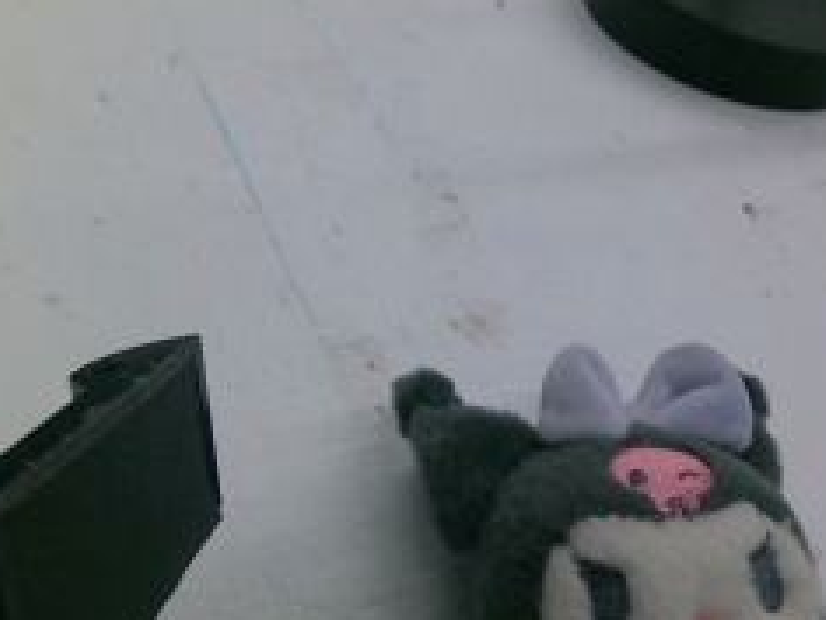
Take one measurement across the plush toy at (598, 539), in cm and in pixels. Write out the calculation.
Physical size ~ 6.2 cm
Edge pixels: (473, 577), (778, 485)
Size in the image = sqrt((778 - 473)**2 + (577 - 485)**2) = 319 px
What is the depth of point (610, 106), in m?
0.314
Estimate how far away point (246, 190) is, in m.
0.239
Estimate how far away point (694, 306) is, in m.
0.246
